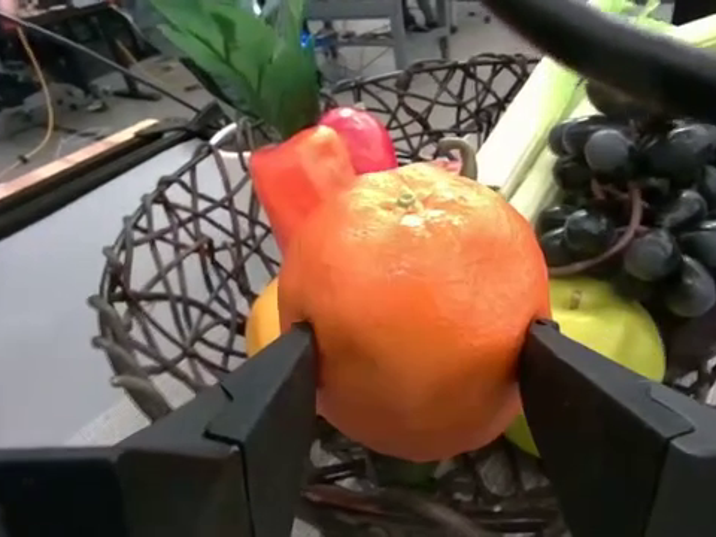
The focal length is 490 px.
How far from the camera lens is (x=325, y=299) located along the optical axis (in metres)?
0.10

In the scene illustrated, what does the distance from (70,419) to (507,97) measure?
1.120 feet

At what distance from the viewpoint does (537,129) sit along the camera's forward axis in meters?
0.23

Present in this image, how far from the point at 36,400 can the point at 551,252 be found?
12.64 inches

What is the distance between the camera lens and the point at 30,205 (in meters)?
0.55

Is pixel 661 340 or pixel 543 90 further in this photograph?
pixel 543 90

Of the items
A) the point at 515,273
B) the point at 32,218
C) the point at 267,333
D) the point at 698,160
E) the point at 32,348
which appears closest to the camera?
the point at 515,273

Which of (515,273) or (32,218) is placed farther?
(32,218)

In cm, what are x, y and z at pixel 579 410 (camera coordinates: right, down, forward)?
(3.6, 2.3, 7.7)

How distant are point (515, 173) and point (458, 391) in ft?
0.52

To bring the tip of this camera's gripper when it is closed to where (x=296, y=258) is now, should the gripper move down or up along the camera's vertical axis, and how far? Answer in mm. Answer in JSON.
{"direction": "up", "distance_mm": 20}

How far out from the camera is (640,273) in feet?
0.55

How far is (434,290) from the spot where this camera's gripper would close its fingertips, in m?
0.02

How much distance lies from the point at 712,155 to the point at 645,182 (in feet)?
0.08

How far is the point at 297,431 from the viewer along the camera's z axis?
0.09m

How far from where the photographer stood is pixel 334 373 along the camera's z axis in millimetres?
103

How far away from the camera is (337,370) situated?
10.3 centimetres

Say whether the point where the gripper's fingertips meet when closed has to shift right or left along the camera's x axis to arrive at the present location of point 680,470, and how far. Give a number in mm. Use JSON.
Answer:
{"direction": "right", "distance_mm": 22}

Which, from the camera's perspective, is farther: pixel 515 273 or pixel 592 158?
pixel 592 158

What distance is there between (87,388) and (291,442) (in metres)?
0.29

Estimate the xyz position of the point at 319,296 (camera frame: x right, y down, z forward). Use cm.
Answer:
(-0.8, 0.6, 10.3)

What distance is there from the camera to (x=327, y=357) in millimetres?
103

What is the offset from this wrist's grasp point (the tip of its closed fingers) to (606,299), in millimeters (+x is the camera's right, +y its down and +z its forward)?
(77, -6, 69)

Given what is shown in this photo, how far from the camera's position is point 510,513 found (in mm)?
146

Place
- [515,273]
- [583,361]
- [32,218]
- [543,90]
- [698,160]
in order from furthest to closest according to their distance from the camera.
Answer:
[32,218] → [543,90] → [698,160] → [515,273] → [583,361]

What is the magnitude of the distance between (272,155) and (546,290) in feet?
0.36

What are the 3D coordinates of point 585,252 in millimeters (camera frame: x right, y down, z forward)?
(85, -6, 176)
